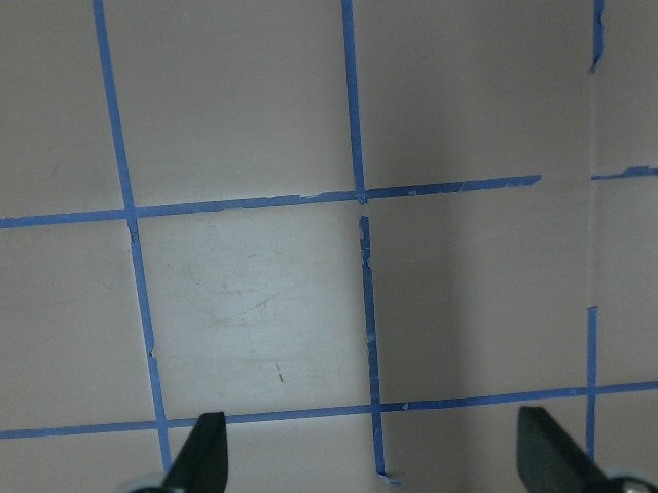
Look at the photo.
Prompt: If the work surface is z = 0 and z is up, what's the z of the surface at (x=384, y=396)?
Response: 0 millimetres

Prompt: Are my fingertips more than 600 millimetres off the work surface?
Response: No

